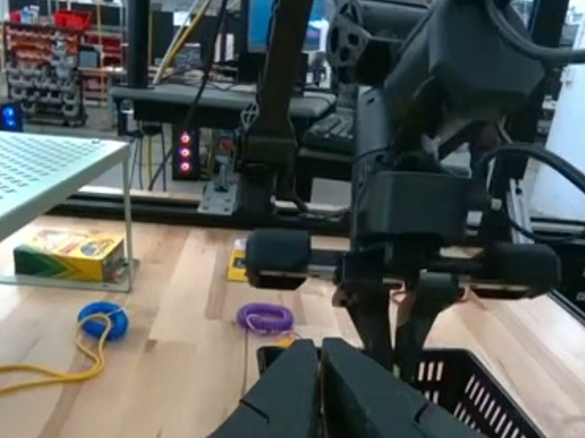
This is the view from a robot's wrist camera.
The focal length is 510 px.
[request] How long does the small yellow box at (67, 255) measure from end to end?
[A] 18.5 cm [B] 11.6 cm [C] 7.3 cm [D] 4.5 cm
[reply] [B]
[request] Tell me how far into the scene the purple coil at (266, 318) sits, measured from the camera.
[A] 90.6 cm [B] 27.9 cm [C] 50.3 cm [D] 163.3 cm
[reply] [C]
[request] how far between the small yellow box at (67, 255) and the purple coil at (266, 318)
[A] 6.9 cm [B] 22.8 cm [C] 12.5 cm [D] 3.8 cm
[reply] [B]
